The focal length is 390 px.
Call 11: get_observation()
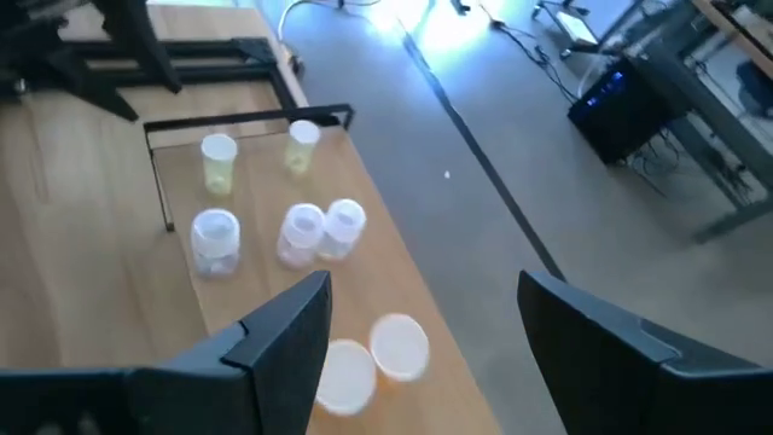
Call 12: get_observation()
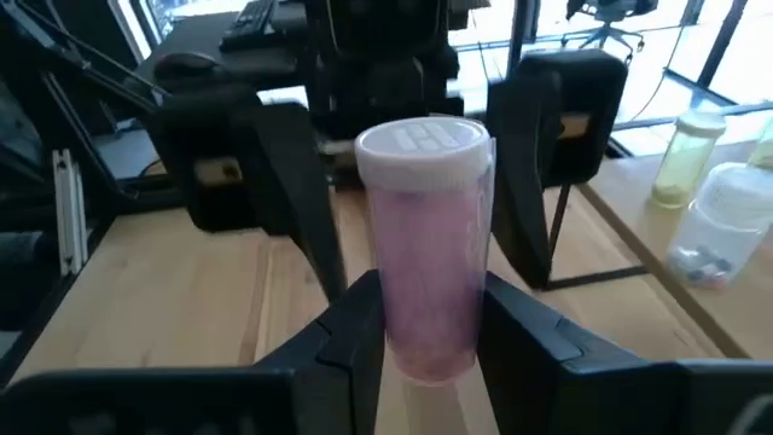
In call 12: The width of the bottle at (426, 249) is 2.5 centimeters.
